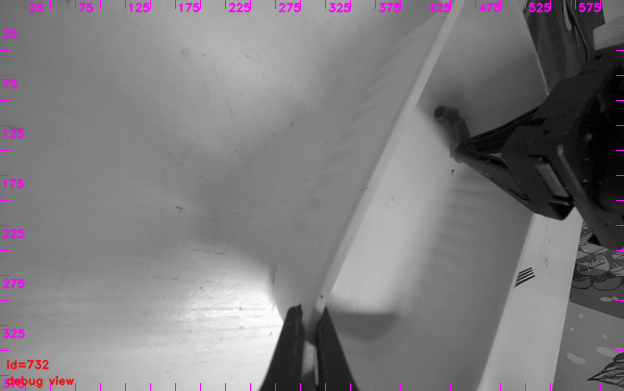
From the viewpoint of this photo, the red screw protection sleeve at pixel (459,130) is 20.1cm away.
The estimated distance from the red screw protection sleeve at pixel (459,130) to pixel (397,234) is 10.8cm.
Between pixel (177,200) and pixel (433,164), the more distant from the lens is pixel (433,164).
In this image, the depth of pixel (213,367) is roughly 12.6cm.
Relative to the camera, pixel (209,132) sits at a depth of 11.5cm.
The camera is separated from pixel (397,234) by 18.4cm.
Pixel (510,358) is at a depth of 33.8cm.
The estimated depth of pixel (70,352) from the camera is 9.6cm.
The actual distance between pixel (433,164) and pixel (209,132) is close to 18.5cm.
